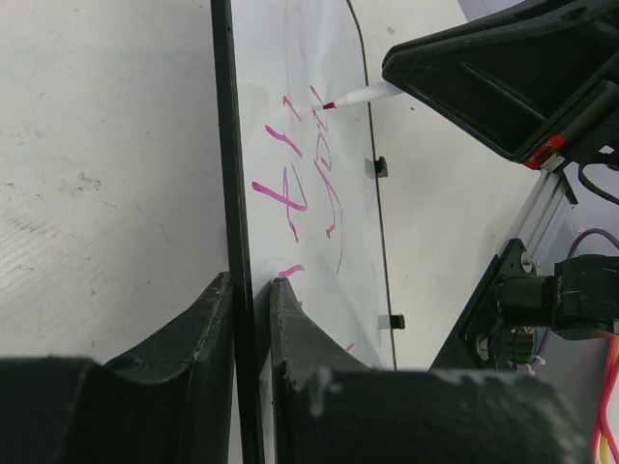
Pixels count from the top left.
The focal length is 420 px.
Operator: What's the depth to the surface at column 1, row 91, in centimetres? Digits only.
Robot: 24.6
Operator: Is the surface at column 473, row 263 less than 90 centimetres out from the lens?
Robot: yep
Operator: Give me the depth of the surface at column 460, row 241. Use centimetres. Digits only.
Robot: 53.7
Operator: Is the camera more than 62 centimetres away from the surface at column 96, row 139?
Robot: nope
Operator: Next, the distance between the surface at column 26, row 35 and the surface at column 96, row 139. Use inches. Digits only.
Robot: 3.1
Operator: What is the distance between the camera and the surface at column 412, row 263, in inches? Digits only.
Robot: 18.6
